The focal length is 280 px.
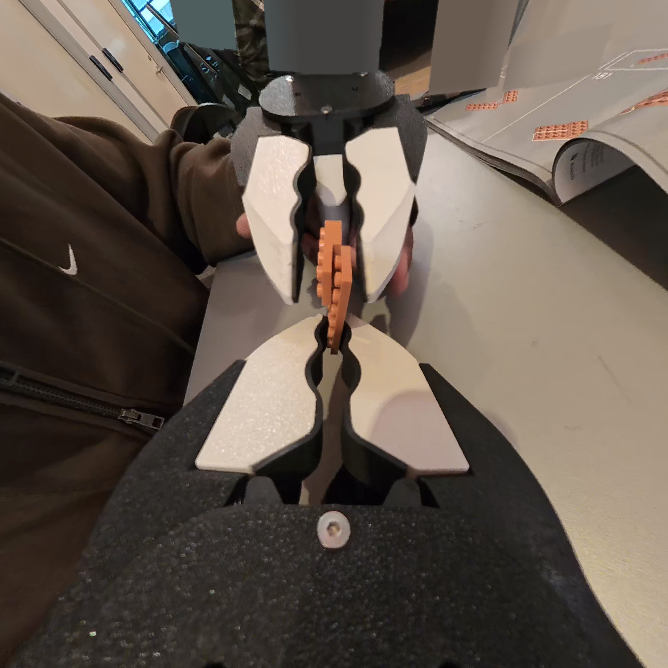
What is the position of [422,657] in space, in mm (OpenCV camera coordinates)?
(12, 43, 38)

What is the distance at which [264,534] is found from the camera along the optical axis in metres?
0.05

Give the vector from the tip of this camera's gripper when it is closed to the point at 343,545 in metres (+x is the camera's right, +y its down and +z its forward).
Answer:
(0.002, 0.046, -0.095)

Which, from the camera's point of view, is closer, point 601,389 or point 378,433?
point 378,433

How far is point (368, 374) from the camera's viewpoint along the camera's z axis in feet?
0.30

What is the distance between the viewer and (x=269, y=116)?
144 mm

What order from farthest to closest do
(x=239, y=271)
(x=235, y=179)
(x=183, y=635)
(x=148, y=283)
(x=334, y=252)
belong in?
(x=239, y=271)
(x=235, y=179)
(x=148, y=283)
(x=334, y=252)
(x=183, y=635)

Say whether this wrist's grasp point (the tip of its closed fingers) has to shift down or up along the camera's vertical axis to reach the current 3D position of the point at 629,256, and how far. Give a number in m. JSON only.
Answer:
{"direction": "up", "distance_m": 0.033}

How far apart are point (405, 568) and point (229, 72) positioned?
3.44 metres

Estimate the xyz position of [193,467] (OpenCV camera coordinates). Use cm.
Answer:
(-3.2, 3.0, 6.3)

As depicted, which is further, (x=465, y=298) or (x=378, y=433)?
(x=465, y=298)

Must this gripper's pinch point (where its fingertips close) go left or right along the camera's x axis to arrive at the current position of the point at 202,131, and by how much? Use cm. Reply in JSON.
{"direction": "left", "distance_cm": 19.4}

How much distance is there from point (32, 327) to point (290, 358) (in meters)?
0.20

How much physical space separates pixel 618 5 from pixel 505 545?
44.4 cm

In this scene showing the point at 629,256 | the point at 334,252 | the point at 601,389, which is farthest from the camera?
the point at 629,256

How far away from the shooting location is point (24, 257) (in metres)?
0.19

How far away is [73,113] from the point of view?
200.9 centimetres

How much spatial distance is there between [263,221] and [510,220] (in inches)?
6.81

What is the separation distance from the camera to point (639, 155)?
12.2 centimetres

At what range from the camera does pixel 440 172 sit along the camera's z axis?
0.818 feet

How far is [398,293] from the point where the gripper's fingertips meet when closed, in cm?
6.7

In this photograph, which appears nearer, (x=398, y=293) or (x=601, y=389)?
(x=601, y=389)

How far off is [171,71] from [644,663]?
457.1 cm

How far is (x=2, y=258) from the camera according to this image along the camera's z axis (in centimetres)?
18.2

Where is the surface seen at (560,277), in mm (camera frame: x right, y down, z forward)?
(129, -32, 160)

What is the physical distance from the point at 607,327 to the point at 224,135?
0.86m

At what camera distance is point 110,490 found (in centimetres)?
18.6
